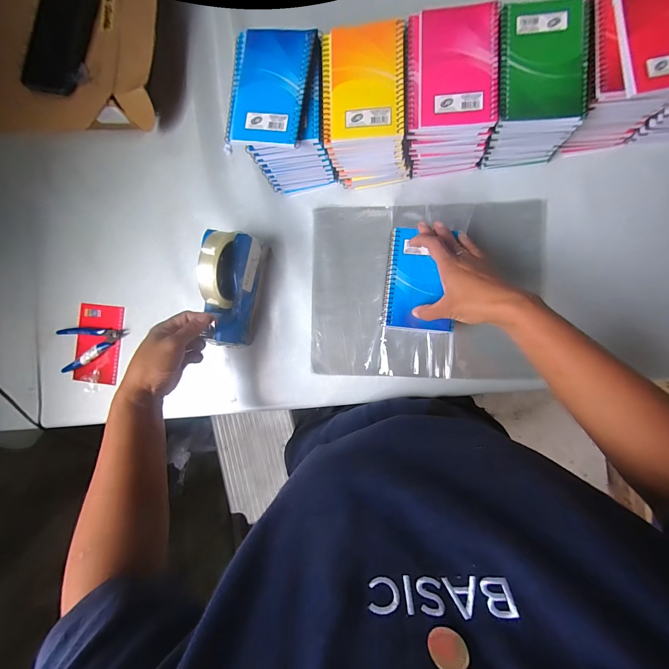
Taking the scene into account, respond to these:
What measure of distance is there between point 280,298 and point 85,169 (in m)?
0.37

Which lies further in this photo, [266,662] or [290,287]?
[290,287]

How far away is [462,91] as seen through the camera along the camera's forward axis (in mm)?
328

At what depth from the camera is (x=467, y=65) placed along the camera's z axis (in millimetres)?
326

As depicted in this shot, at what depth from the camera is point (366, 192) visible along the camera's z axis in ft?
1.50

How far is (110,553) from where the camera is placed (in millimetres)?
277

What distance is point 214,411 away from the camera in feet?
1.47

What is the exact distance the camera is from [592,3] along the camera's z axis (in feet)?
1.10

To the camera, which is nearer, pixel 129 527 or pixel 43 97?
pixel 129 527

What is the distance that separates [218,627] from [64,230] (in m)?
0.61

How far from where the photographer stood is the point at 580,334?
0.900 ft

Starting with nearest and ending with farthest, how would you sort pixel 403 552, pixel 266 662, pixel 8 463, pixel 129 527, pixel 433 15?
pixel 266 662, pixel 403 552, pixel 129 527, pixel 433 15, pixel 8 463

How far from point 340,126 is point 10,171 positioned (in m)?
0.55

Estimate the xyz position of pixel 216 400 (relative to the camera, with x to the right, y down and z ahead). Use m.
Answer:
(-0.180, 0.101, 0.459)

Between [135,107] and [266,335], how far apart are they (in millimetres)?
391

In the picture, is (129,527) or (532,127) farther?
(532,127)

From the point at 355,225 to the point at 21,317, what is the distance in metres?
0.58

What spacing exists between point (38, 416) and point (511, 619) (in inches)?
27.15

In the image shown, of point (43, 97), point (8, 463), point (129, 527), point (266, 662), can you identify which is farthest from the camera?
point (8, 463)

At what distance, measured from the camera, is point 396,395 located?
451 mm

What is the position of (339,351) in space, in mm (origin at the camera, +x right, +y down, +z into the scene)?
(8, 25, 457)

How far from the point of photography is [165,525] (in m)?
0.33

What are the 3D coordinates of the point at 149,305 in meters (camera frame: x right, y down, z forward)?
(-0.306, -0.048, 0.496)
